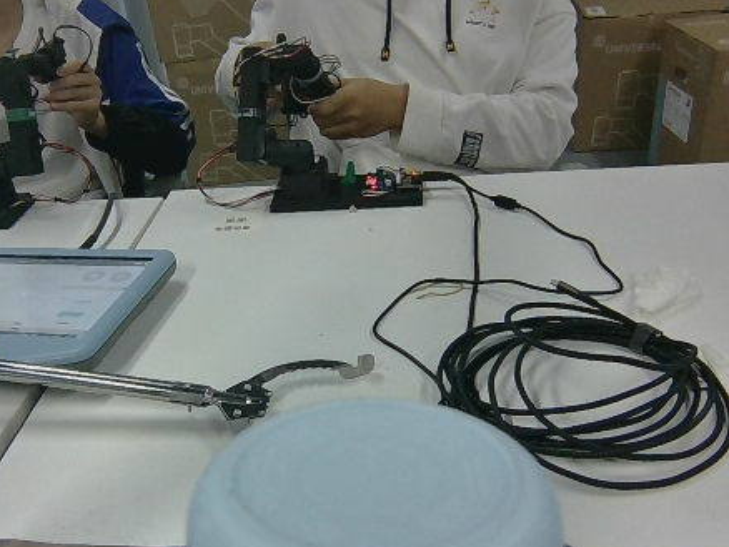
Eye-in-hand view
How much distance separates the camera from point (253, 130)? Answer in centimeters. Digits only.
99.0
Compare the depth of point (245, 206) and point (158, 441). Which is farther?
point (245, 206)
Estimate how far from the lens point (575, 185) is. Answer in centimeters. Digits only.
100.1
Please give distance of point (575, 185) from point (245, 206). Answer in centimeters. Digits only.
42.3
Looking at this photo, what's the depth of point (461, 363)? Answer in centimeters. Digits only.
68.4
